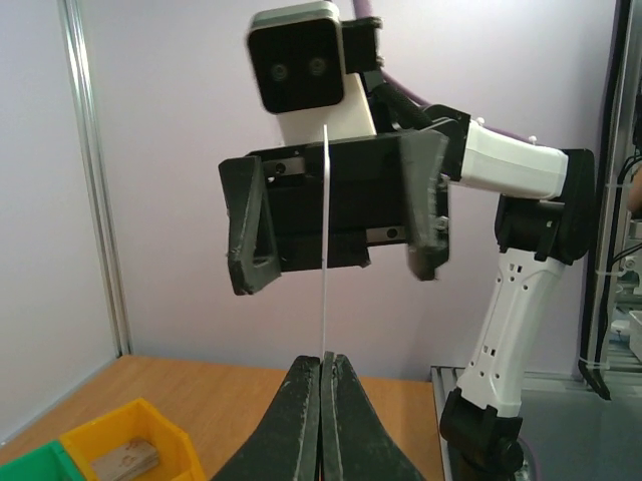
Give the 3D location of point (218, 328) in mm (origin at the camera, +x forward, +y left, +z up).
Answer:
(885, 225, -204)

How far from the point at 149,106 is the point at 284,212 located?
2.330ft

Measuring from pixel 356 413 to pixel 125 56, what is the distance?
90.4cm

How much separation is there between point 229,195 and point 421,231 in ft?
0.28

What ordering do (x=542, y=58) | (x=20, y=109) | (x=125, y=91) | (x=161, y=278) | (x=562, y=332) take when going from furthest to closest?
(x=161, y=278), (x=125, y=91), (x=562, y=332), (x=20, y=109), (x=542, y=58)

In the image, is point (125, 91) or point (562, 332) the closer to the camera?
point (562, 332)

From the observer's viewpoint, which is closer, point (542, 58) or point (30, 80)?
point (542, 58)

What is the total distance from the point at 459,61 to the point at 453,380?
59.5cm

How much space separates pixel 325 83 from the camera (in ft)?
0.62

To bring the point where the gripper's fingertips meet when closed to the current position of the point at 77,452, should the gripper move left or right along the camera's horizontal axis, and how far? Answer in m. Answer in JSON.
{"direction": "left", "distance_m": 0.321}

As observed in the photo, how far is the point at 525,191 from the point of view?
15.82 inches

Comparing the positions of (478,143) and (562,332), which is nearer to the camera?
(478,143)

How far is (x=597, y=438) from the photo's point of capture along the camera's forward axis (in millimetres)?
607

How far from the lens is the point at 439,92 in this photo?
68.8 cm

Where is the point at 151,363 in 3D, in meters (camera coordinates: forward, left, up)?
(0.877, 0.373, -0.283)

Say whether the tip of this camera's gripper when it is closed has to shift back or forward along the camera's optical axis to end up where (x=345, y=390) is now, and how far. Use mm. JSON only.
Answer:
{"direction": "back", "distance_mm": 22}

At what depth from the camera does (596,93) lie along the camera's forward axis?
640mm

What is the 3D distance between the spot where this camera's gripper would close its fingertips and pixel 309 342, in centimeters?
77.1

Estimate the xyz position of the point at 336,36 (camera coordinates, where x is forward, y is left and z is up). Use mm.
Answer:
(173, -8, 89)

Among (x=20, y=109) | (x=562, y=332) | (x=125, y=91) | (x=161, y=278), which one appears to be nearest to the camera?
(x=20, y=109)

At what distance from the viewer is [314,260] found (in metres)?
0.22

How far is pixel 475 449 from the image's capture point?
1.481 feet

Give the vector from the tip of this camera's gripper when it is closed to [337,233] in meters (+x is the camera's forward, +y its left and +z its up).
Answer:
(0.120, -0.010, 0.036)

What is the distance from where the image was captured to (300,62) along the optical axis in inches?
7.10

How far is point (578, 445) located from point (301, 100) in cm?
69.0

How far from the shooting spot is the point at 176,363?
0.87 m

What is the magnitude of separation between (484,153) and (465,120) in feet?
0.15
